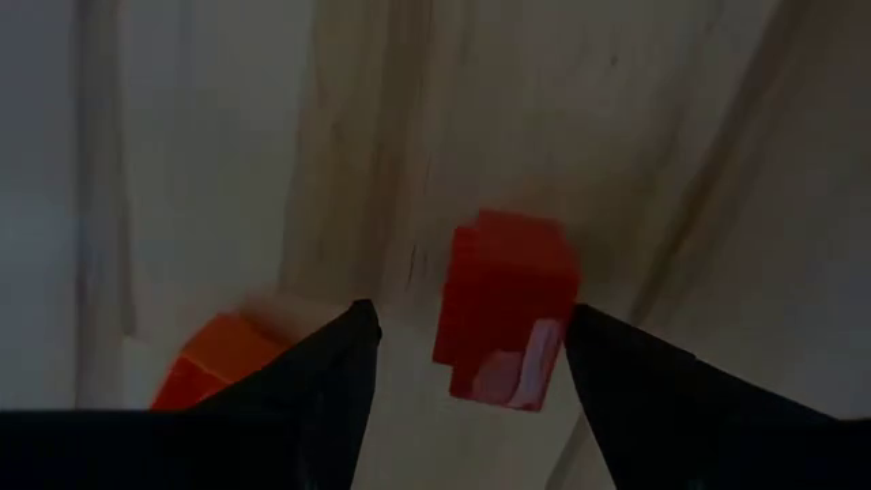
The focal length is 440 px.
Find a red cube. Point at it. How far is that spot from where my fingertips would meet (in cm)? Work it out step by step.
Where the fingertips would meet: at (479, 326), depth: about 11.0 cm
Red cube: at (506, 324), depth: about 8.7 cm
Ahead = object depth - fingertip depth = 8.7 - 11.0 = -2.3 cm
Right of the fingertips: about 0.3 cm
Down from the fingertips: about -0.4 cm
Straight-line distance = sqrt(ahead^2 + right^2 + down^2) = sqrt((-2.3)^2 + 0.3^2 + (-0.4)^2) = 2.4 cm
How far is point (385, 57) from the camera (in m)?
0.097
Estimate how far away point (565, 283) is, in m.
0.083
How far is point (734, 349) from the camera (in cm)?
11.4
